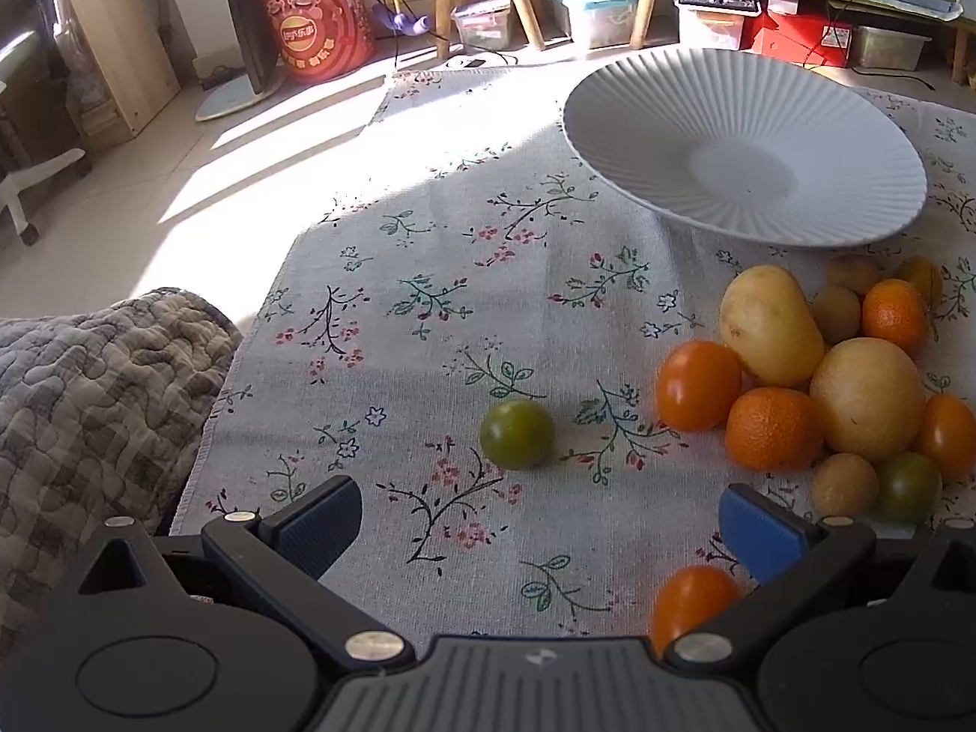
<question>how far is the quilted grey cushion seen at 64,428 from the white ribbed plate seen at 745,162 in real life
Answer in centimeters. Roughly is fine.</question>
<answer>40 centimeters</answer>
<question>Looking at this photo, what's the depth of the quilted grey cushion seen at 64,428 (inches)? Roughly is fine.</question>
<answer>8 inches</answer>
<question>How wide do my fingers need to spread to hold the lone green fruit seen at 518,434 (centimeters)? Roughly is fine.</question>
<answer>3 centimeters</answer>
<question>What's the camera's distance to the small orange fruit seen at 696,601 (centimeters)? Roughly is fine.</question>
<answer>15 centimeters</answer>
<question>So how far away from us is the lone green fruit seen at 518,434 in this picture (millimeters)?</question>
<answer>194 millimeters</answer>
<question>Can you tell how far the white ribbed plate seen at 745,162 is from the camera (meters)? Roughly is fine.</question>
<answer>0.30 meters</answer>
